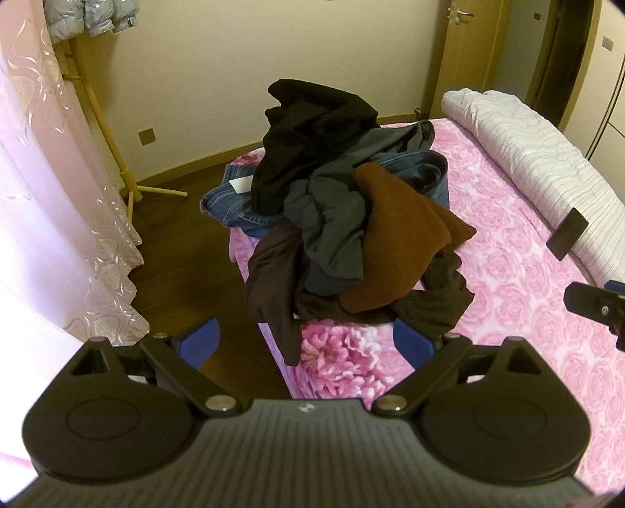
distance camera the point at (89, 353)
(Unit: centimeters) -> 7.2 cm.
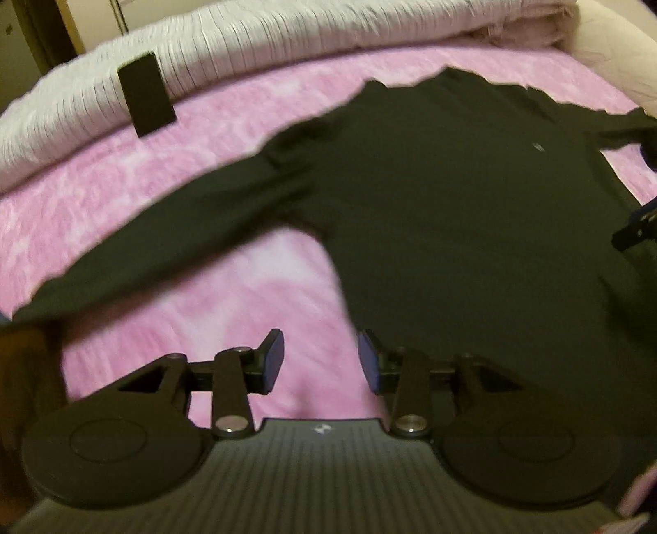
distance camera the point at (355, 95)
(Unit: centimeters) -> 41.4 cm.
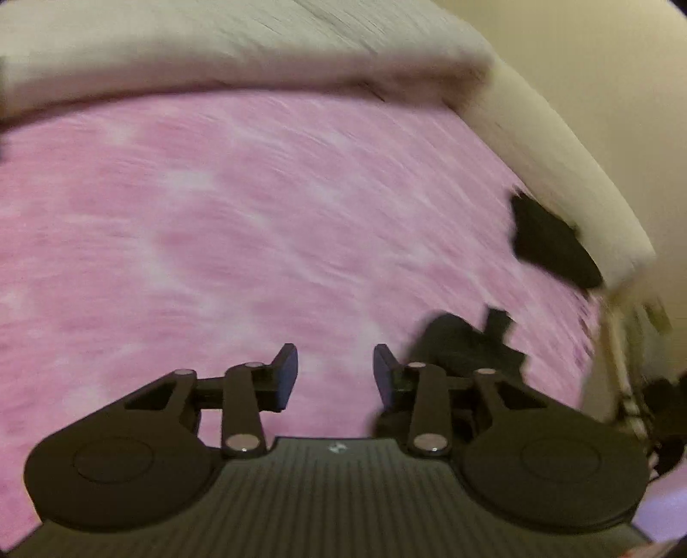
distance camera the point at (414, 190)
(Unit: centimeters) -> 46.8 cm.
